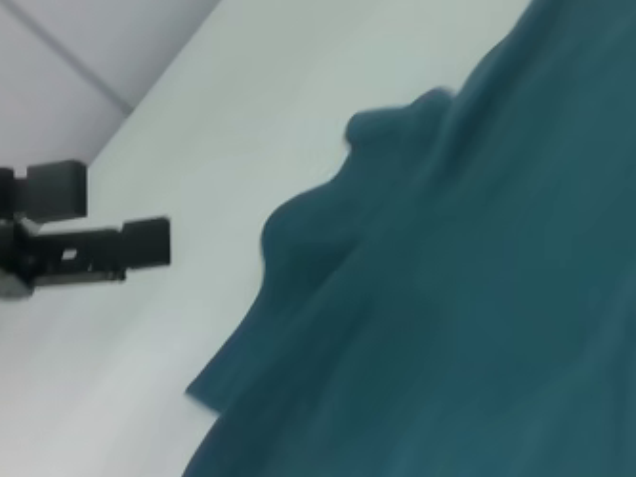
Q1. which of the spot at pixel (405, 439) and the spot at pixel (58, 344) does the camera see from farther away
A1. the spot at pixel (58, 344)

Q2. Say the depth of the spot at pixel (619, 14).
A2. around 492 mm

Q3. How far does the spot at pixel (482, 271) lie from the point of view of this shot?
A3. around 450 mm

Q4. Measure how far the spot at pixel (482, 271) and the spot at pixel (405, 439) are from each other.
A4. around 73 mm

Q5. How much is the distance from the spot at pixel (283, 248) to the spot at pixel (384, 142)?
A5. around 71 mm

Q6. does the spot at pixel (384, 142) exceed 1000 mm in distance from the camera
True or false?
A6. false

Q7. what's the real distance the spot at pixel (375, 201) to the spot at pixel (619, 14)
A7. around 135 mm

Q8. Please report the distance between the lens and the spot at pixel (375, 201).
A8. around 529 mm

